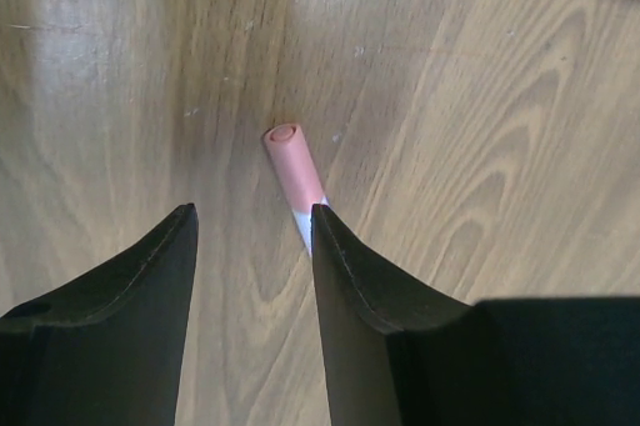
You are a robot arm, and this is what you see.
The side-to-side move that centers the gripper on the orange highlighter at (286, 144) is 0.011 m right.
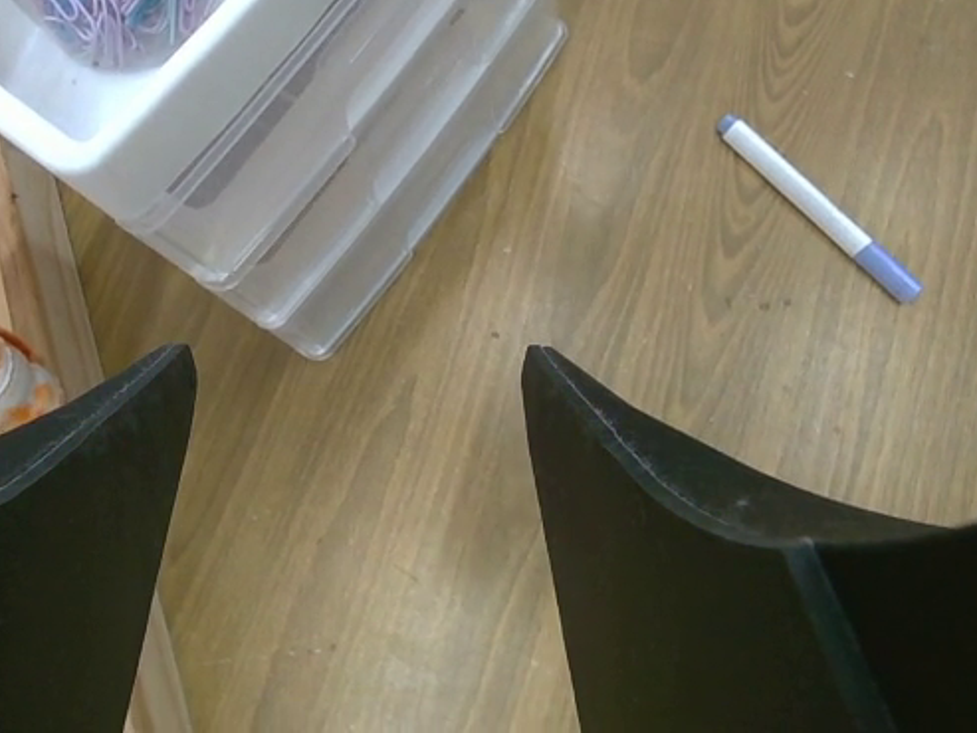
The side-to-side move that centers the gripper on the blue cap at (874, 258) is 0.235 m right.
